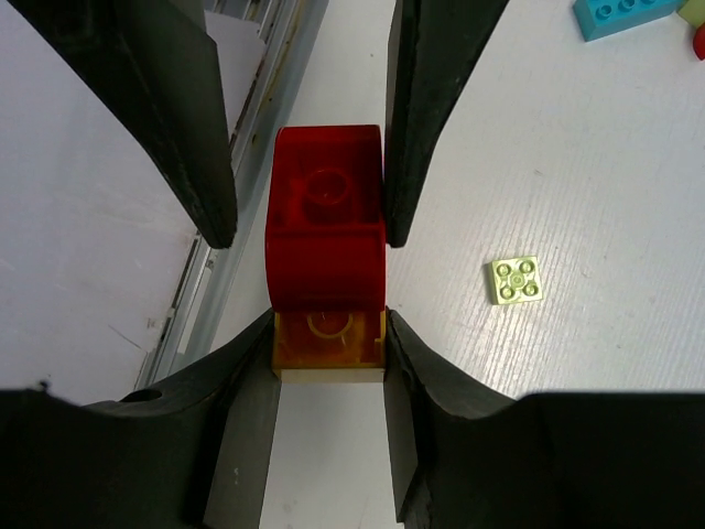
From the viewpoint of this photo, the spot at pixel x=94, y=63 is 3.1 inches away.
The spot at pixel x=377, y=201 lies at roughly 4.8 inches from the camera.
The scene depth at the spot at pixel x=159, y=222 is 14.1 inches.
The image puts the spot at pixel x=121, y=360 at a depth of 13.9 inches.
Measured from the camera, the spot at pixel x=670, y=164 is 12.3 inches away.
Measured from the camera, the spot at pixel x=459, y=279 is 12.9 inches away.
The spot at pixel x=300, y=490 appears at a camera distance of 13.0 inches.
